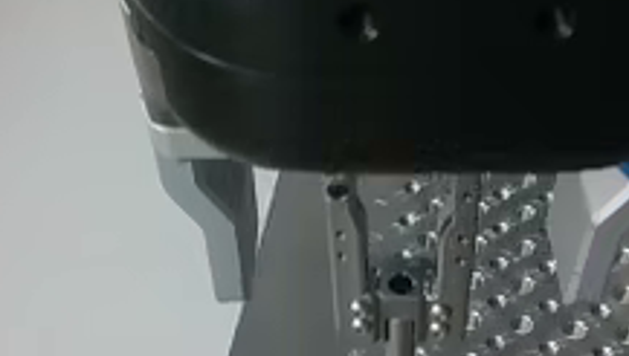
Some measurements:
Prompt: Can you tell if pixel 360,256 is more than 10 inches away from the camera? Return JSON.
Response: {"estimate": false}

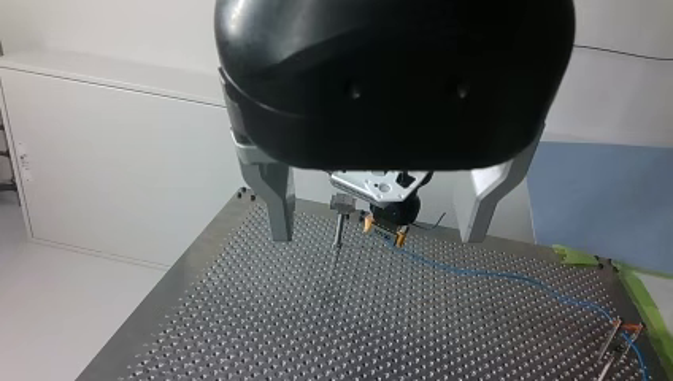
Prompt: Can you tell if pixel 154,80 is more than 39 inches away from the camera? Return JSON.
Response: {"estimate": true}

